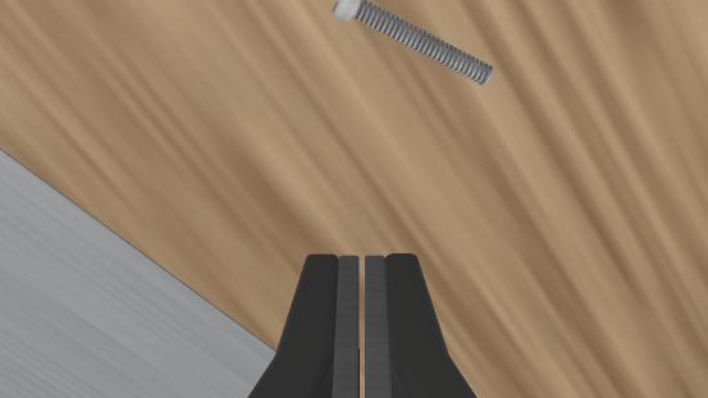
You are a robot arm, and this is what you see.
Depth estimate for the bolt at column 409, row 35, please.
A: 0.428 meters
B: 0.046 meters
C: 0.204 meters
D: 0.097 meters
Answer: D
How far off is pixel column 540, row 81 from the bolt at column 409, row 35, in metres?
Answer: 0.020 meters
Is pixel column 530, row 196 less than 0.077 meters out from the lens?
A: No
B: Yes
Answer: A
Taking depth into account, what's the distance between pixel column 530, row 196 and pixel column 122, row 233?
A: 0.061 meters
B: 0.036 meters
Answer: A
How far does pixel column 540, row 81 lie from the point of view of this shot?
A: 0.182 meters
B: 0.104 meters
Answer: B
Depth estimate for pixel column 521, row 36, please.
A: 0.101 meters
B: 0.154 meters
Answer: A
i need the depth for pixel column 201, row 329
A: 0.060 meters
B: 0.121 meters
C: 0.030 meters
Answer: B
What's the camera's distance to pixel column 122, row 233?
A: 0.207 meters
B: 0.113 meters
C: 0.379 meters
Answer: B
